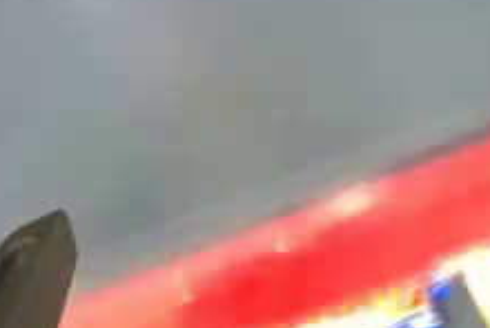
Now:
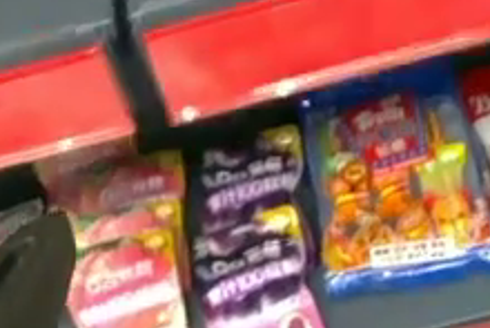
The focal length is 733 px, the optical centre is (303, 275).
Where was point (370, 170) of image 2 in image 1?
hidden
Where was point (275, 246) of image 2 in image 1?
out of view
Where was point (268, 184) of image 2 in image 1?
hidden
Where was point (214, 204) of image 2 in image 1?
hidden
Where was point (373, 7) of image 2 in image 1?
[252, 282]
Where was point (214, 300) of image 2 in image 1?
out of view
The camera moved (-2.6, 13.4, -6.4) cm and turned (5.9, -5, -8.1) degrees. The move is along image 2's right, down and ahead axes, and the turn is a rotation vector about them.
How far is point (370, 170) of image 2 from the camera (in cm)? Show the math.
Same point in image 1: hidden, so can't triangulate
Depth by eye ~ 68.1 cm
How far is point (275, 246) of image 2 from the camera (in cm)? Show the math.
Same point in image 1: out of view, so can't triangulate
Depth by eye ~ 68.4 cm
